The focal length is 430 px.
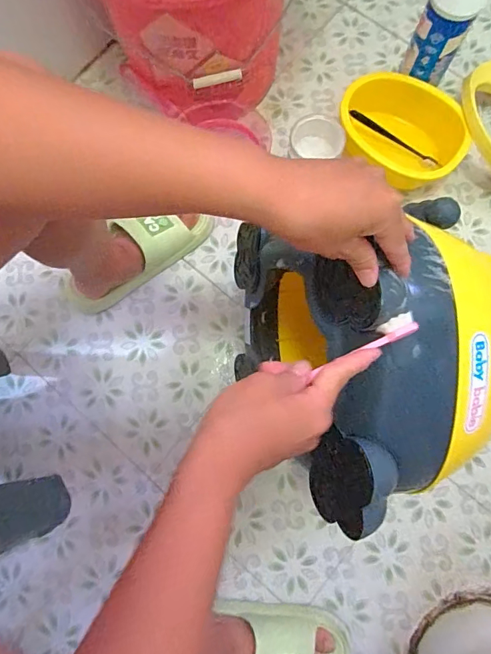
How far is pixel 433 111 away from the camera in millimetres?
692

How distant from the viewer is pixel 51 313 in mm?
750

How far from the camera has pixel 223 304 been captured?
28.81 inches

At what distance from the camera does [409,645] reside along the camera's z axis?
2.195 feet

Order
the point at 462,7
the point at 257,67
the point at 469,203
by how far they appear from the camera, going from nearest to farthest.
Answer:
the point at 462,7 < the point at 257,67 < the point at 469,203

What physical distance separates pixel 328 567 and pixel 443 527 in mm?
186

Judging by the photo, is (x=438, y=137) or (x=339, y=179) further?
(x=438, y=137)

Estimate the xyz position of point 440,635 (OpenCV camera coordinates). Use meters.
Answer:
(0.274, 0.429, 0.641)

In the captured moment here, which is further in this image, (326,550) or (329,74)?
(329,74)

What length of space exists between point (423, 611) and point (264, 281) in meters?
0.548

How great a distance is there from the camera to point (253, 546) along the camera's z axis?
682mm

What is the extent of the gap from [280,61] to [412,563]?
88.4 cm

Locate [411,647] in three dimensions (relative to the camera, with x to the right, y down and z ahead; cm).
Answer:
(24.3, 46.4, 66.7)

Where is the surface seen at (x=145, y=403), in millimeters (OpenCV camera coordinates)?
(-166, 122, 723)

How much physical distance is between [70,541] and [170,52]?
0.754m

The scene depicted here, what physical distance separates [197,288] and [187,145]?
504 millimetres

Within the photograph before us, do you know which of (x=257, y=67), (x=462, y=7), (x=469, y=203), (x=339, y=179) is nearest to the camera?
(x=339, y=179)

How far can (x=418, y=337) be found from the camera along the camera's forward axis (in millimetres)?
450

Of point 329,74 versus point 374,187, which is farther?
point 329,74

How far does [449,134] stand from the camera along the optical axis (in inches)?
27.65

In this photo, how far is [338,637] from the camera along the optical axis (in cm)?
64.7

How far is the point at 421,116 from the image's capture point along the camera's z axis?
2.307 ft

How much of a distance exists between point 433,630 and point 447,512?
0.159m
